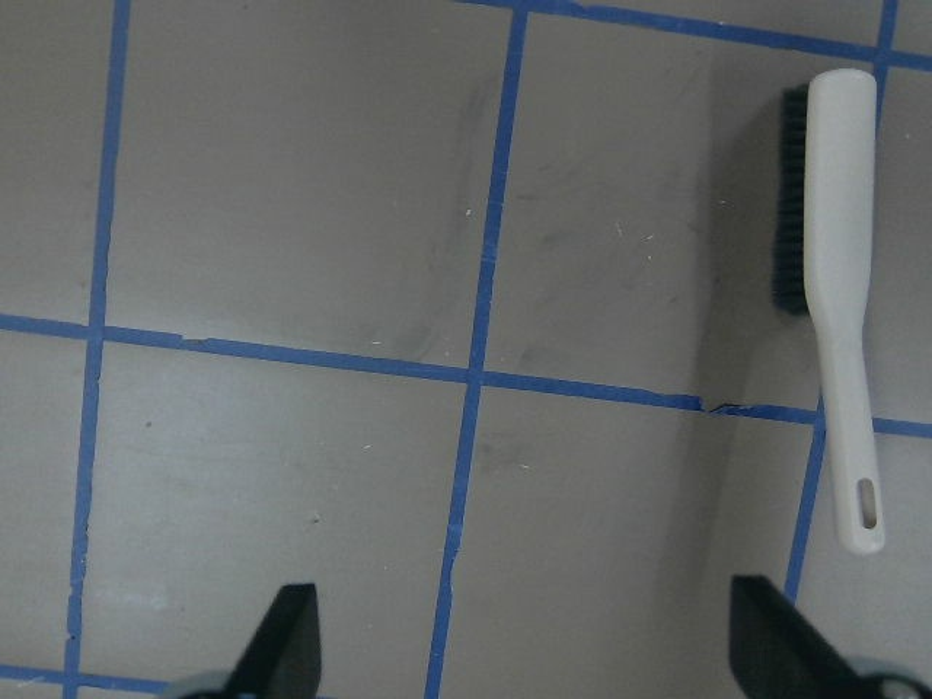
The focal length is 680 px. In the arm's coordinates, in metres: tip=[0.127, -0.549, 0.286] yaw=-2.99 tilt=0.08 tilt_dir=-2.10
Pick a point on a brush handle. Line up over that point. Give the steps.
Brush handle: at (842, 95)
Where the gripper would land: (469, 421)
Gap right in the image ≈ 0.214 m
Gap up in the image ≈ 0.190 m
Image right, in the arm's axes = (cos(yaw), sin(yaw)) = (cos(-2.99), sin(-2.99)) = (-0.989, -0.151)
Image up, in the arm's axes = (-sin(yaw), cos(yaw)) = (0.151, -0.989)
Move = gap right × image right + gap up × image up = 0.214 × (-0.989, -0.151) + 0.190 × (0.151, -0.989) = (-0.183, -0.220) m
Goal = tip + move = (0.127, -0.549) + (-0.183, -0.220) = (-0.056, -0.769) m
Distance to move = √((-0.183)² + (-0.220)²) = 0.286 m
Lined up to begin with (within 0.02 m)? 0.286 ≥ 0.02, so no
